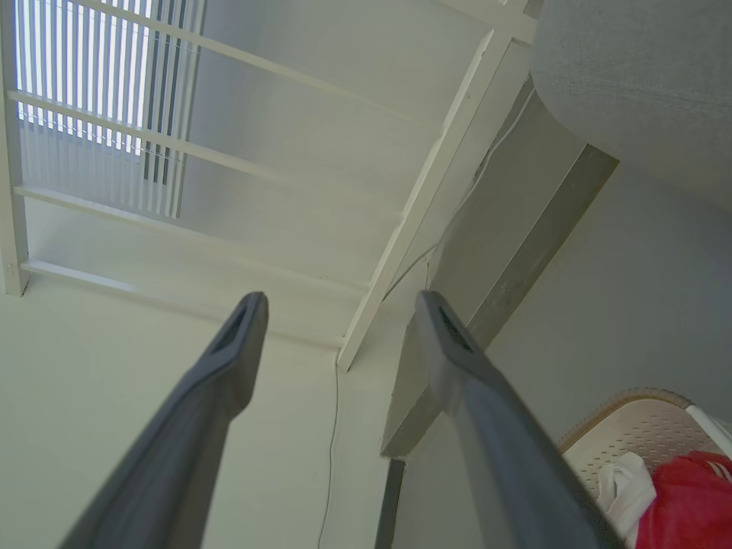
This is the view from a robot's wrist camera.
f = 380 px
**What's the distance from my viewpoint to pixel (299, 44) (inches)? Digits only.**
32.4

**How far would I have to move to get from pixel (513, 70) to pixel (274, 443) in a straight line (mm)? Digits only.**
1047

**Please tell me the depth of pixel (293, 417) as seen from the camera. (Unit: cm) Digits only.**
96.6

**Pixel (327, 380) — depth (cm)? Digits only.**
101.4

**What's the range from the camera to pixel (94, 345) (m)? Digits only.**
0.845

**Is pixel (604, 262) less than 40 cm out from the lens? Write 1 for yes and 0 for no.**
0

